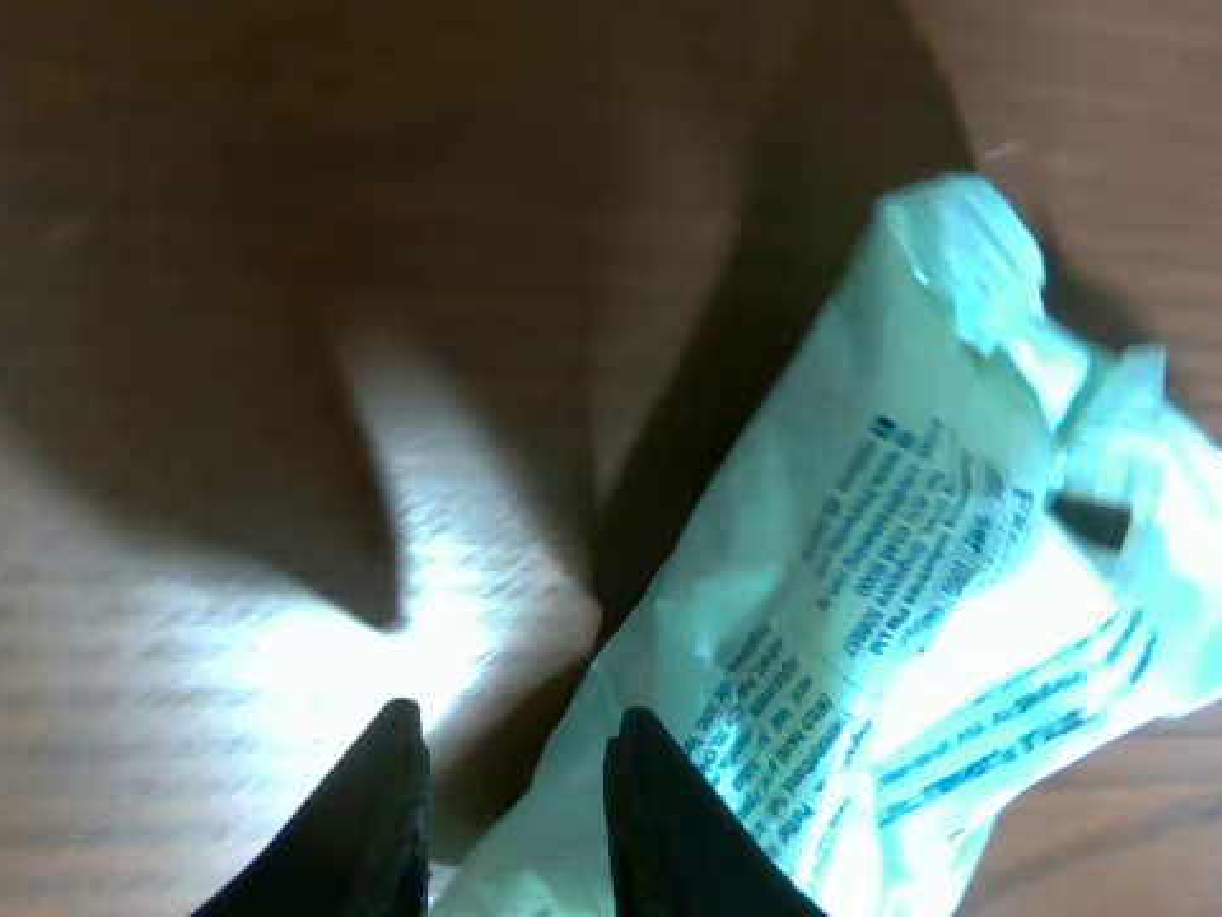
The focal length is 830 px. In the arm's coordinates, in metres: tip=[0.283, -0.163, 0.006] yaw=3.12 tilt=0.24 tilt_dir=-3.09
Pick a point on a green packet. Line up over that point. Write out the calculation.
Green packet: pixel (899, 638)
Going straight down, the gripper lands at: (484, 653)
Offset right in the image ≈ 0.044 m
Offset up in the image ≈ 0.014 m
Image right, in the arm's axes = (cos(yaw), sin(yaw)) = (cos(3.12), sin(3.12)) = (-1.000, 0.022)
Image up, in the arm's axes = (-sin(yaw), cos(yaw)) = (-0.022, -1.000)
Move = offset right · image right + offset up · image up = 0.044 · (-1.000, 0.022) + 0.014 · (-0.022, -1.000) = (-0.044, -0.013) m
New position = tip + move = (0.283, -0.163) + (-0.044, -0.013) = (0.239, -0.176) m
Length of the move = √((-0.044)² + (-0.013)²) = 0.046 m
Already lined up (within 0.02 m)? 0.046 ≥ 0.02, so no
